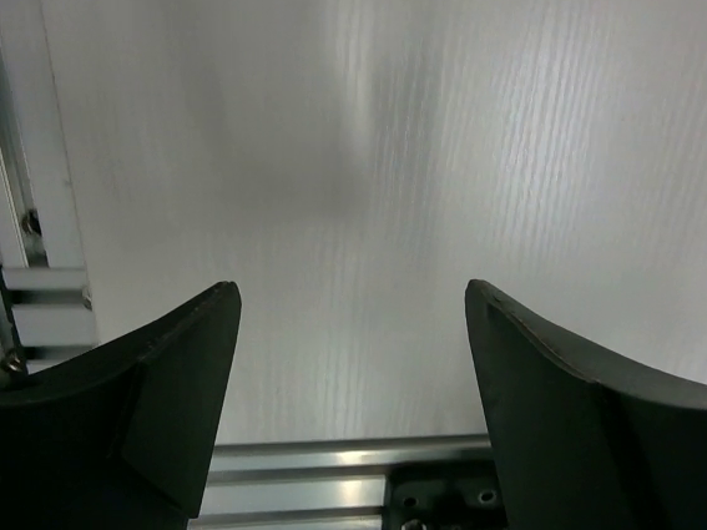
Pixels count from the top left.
<question>From the wrist camera, does the small bracket located at (429, 495) show up left or right of the gripper?</question>
<answer>right</answer>
